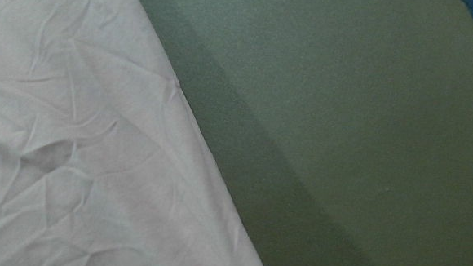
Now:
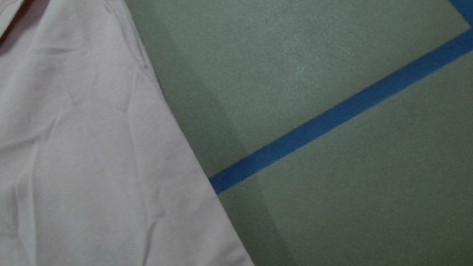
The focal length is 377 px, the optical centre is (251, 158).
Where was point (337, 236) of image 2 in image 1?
out of view
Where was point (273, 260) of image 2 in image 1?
out of view
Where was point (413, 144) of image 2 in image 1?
out of view
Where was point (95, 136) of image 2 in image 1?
out of view
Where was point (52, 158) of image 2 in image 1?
out of view
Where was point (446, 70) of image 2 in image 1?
out of view
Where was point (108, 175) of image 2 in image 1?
out of view
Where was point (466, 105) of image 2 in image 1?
out of view
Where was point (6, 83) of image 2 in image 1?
out of view
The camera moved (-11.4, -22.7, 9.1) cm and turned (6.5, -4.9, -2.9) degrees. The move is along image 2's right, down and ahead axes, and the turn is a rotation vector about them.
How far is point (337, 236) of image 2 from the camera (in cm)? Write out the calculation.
In image 1: out of view, so can't triangulate
Depth ≈ 17.6 cm
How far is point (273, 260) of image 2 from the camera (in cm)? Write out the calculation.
In image 1: out of view, so can't triangulate
Depth ≈ 17.9 cm
